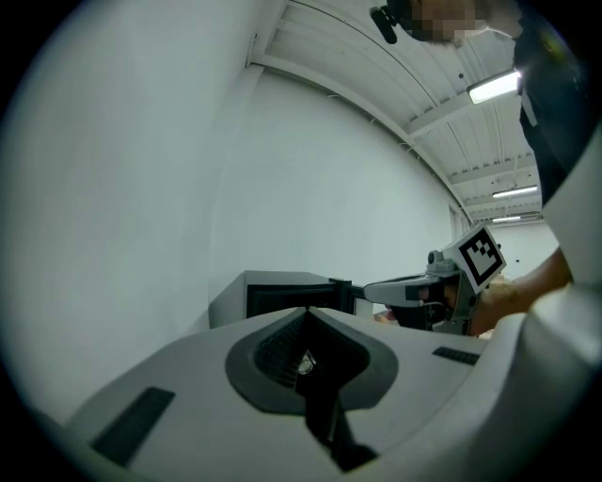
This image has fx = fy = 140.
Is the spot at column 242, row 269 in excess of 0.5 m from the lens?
Yes
